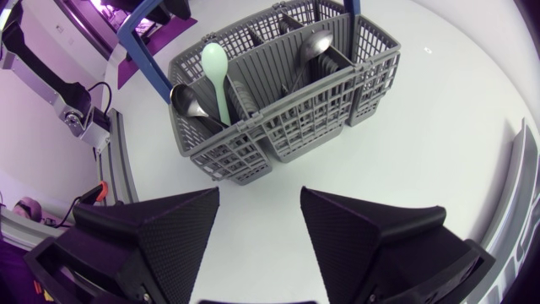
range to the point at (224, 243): 21.4 cm
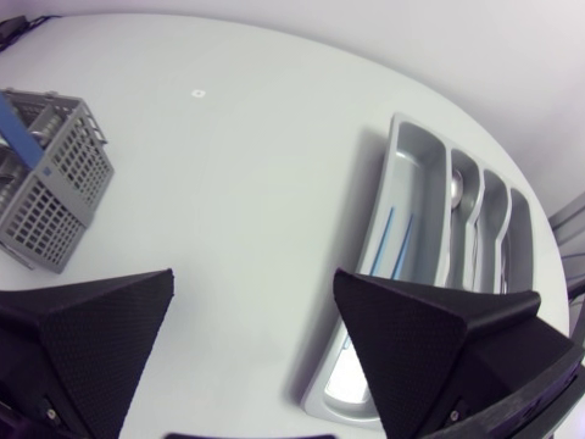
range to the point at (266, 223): 29.2 cm
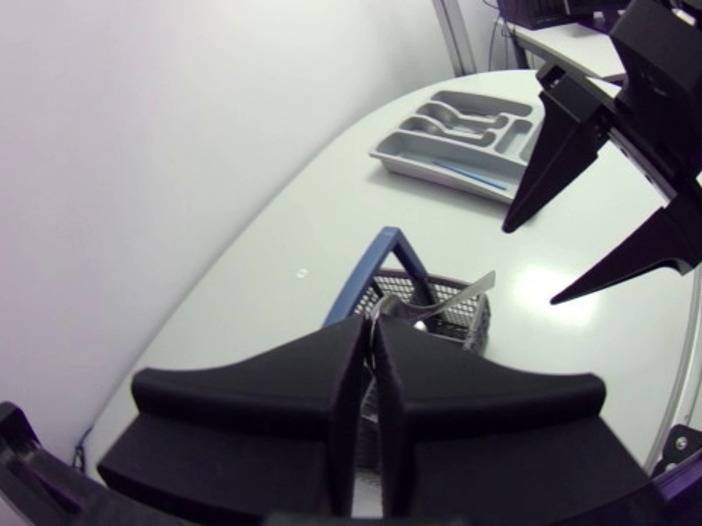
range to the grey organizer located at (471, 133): 64.8 cm
